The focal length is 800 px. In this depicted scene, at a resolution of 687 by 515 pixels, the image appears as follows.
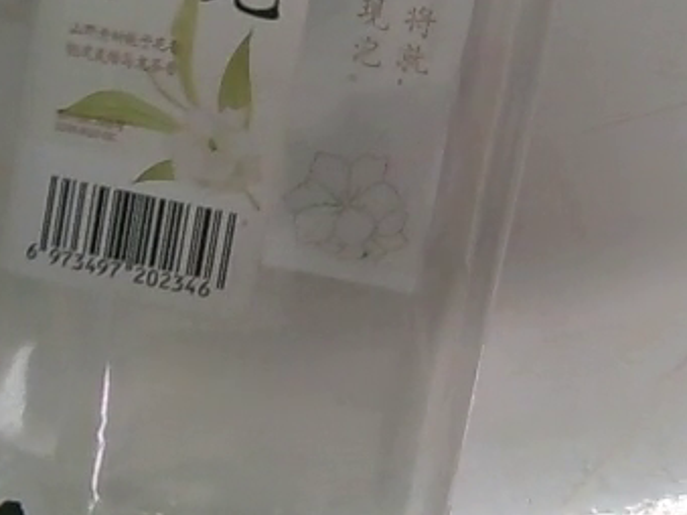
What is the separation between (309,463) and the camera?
6.15 inches

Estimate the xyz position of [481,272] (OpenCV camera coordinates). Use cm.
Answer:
(2.6, 0.3, 15.0)

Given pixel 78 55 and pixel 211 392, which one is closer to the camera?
pixel 78 55

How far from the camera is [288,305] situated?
0.152m

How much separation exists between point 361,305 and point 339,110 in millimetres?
37

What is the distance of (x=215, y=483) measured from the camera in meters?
0.158

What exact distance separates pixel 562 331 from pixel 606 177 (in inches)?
1.20

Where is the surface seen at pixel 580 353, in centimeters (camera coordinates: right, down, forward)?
(4.6, 1.8, 15.0)

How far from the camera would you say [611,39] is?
5.61 inches

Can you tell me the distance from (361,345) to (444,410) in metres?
0.020

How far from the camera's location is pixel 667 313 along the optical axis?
0.149 metres

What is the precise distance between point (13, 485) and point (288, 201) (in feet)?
0.255

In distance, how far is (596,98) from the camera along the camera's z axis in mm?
144

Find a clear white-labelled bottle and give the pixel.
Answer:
[264, 167]

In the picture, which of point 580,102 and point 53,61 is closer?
point 53,61

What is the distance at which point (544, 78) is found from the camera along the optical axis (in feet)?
0.473

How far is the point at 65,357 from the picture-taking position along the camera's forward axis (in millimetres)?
156

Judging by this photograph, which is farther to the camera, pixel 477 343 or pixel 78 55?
pixel 477 343
